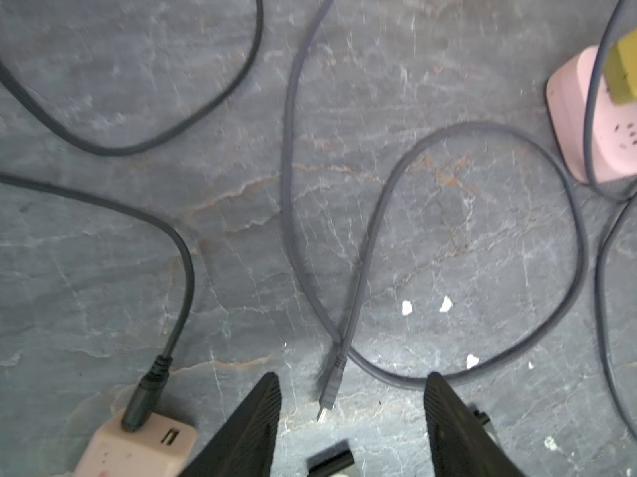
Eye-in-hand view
How would you describe where the beige charger at (x=138, y=450) is, relative to the fingers, on all three gripper axes? Give it in centimetres. Use a full sentence.
=> Relative to the jaws and in their own frame, the beige charger at (x=138, y=450) is 9.4 centimeters to the left, 4.5 centimeters down and 0.3 centimeters forward.
